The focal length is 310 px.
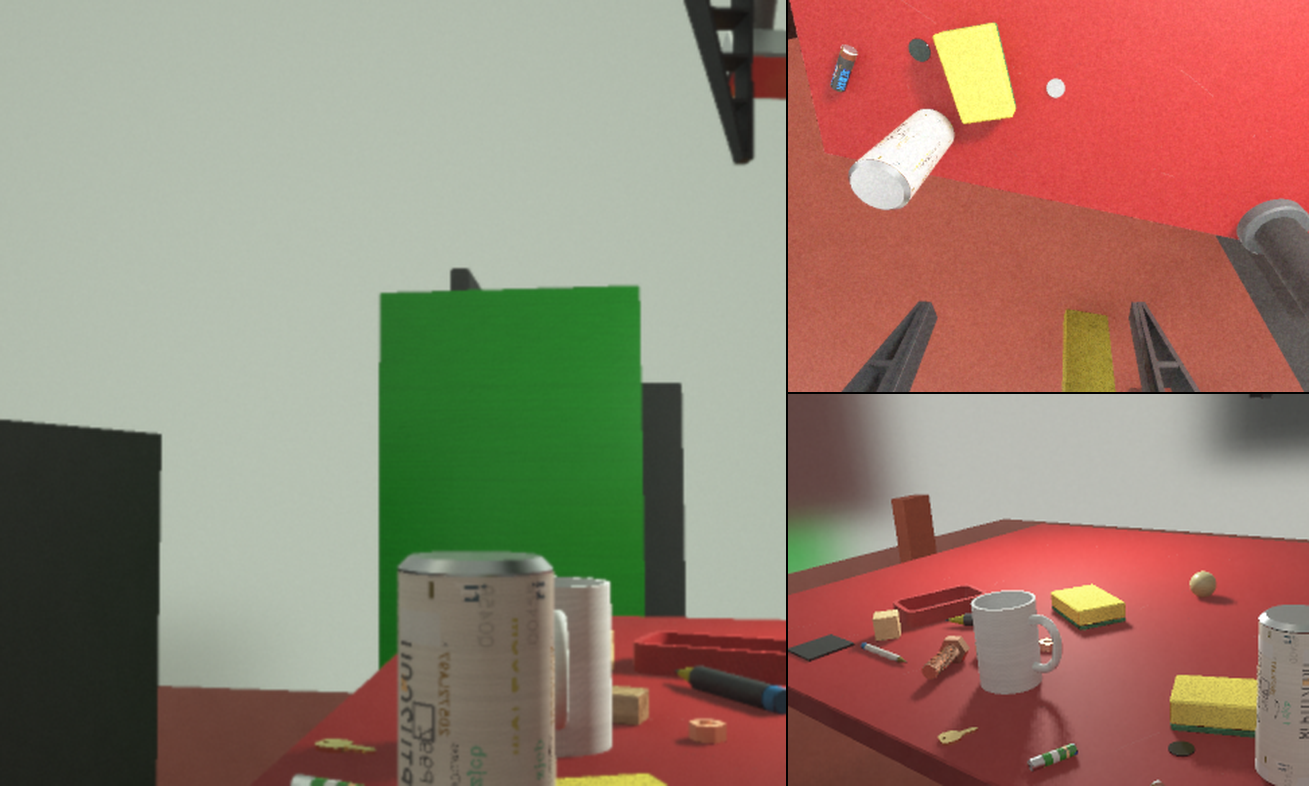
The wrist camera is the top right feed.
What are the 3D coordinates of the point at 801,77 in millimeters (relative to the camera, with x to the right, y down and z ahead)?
(-937, -449, 1220)

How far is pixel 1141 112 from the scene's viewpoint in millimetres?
357

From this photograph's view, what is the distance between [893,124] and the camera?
1.268 feet

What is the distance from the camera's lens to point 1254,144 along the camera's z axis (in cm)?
36.9

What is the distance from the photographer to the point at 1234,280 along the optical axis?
171.0cm

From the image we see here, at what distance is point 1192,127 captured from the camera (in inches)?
14.27

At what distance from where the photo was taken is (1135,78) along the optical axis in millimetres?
336

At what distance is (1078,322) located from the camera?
1872 mm

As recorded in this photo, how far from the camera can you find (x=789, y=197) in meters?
1.56

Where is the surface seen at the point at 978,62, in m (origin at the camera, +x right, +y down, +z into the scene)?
(-0.068, -0.131, 0.310)

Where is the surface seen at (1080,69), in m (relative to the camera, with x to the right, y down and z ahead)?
(0.036, -0.137, 0.335)

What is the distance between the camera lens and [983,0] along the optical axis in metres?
0.31
